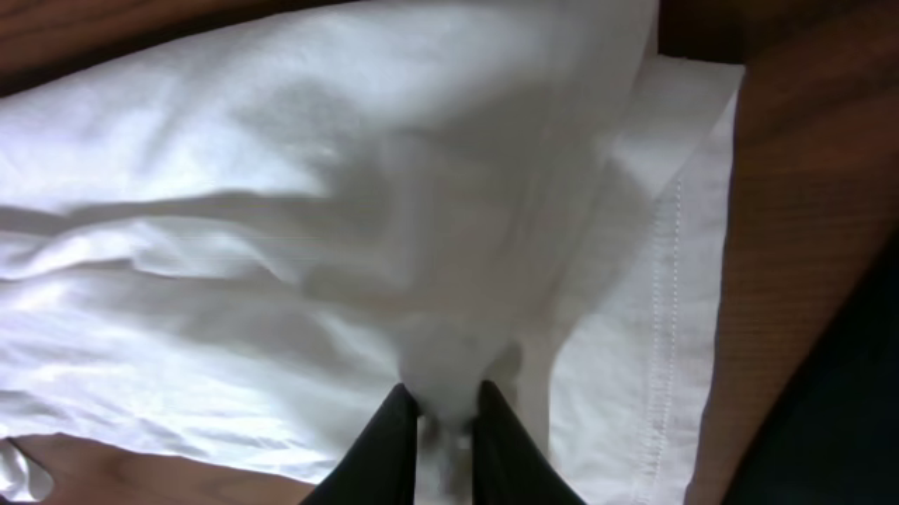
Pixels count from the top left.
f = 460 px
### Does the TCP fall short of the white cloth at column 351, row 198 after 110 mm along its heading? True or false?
False

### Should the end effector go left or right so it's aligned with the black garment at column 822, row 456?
right

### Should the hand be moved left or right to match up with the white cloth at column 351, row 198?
left

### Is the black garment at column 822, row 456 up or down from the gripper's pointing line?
down

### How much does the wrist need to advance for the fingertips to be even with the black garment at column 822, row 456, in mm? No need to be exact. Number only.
51

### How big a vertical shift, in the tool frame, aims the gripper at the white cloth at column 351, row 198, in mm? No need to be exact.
up 26

